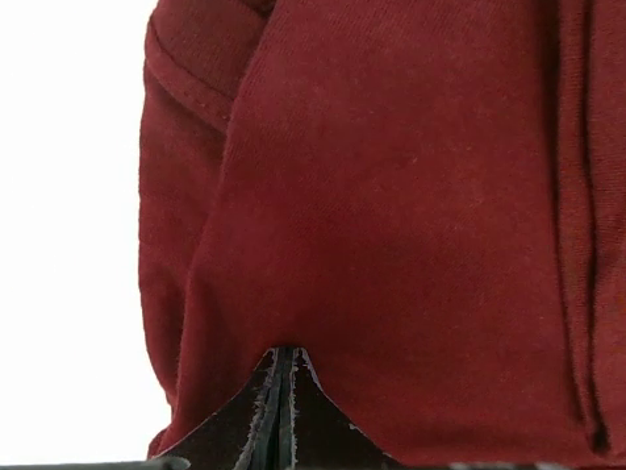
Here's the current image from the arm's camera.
Say whether the spot at pixel (545, 219) is located less than 4.6 centimetres from the camera that shot this. Reply YES or NO.
NO

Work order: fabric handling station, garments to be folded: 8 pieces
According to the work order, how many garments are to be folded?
The work order calls for 8 pieces to be folded.

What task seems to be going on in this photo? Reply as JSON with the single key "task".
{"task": "handling a piece of fabric with a gripper"}

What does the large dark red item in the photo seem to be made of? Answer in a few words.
Soft woven or knit fabric

Depth estimate for the maroon cloth at (413, 187), please. (Unit: cm) Digits only.
11.1

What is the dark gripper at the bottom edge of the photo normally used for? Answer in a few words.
Grasping and holding objects

